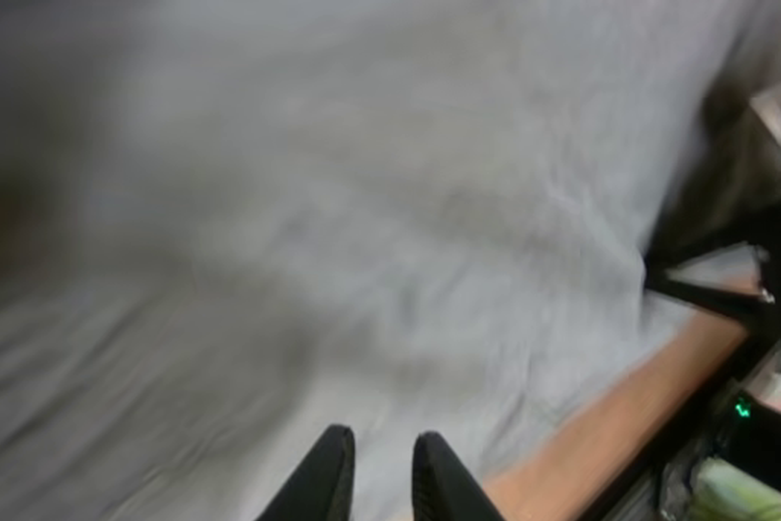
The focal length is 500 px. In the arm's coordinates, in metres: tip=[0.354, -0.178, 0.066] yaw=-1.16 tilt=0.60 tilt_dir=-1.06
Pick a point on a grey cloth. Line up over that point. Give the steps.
Grey cloth: pixel (279, 214)
Spot straight below the gripper: (243, 300)
Error right in the image ≈ 0.013 m
Error up in the image ≈ 0.026 m
Image right, in the arm's axes = (cos(yaw), sin(yaw)) = (cos(-1.16), sin(-1.16)) = (0.399, -0.917)
Image up, in the arm's axes = (-sin(yaw), cos(yaw)) = (0.917, 0.399)
Move = error right * image right + error up * image up = 0.013 * (0.399, -0.917) + 0.026 * (0.917, 0.399) = (0.029, -0.002) m
Goal = tip + move = (0.354, -0.178) + (0.029, -0.002) = (0.383, -0.180) m
Length of the move = sqrt(0.029^2 + (-0.002)^2) = 0.029 m
Already lined up (within 0.02 m)? 0.029 >= 0.02, so no
